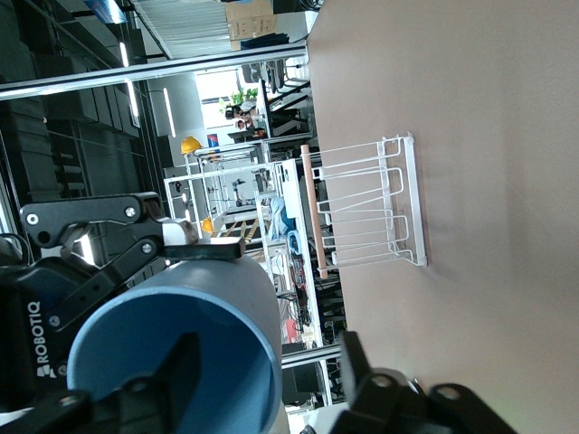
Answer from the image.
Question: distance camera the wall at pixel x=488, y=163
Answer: 16.3 inches

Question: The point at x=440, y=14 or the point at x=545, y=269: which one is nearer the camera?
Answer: the point at x=545, y=269

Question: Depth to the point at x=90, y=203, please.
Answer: 8.5 inches

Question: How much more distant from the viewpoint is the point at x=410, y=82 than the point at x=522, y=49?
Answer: 9.2 inches

